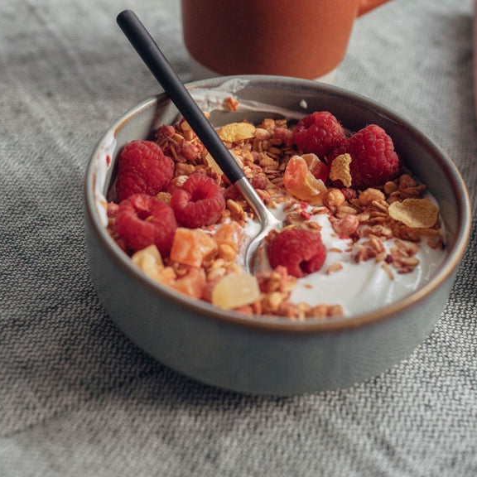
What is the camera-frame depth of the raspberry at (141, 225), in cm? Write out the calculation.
Edges: (114, 225), (177, 225)
Physical span parallel to the image plane ~ 2.4 cm
Apparent span = 177 - 114 = 63 px
Focal length ~ 1090 px
Depth = focal length * physical span / apparent span = 1090 * 2.4 / 63 = 41.5 cm
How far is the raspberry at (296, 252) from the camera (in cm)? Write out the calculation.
Edges: (266, 252), (326, 252)
Physical span parallel to the image plane ~ 2.2 cm
Apparent span = 326 - 266 = 60 px
Depth = focal length * physical span / apparent span = 1090 * 2.2 / 60 = 40.0 cm
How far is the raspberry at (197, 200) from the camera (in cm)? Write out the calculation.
Edges: (197, 172), (197, 228)
Physical span parallel to the image plane ~ 2.2 cm
Apparent span = 228 - 172 = 56 px
Depth = focal length * physical span / apparent span = 1090 * 2.2 / 56 = 42.8 cm
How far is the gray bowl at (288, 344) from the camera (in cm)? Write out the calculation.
Edges: (84, 235), (469, 235)
Physical span parallel to the image plane ~ 13.5 cm
Apparent span = 469 - 84 = 385 px
Depth = focal length * physical span / apparent span = 1090 * 13.5 / 385 = 38.2 cm
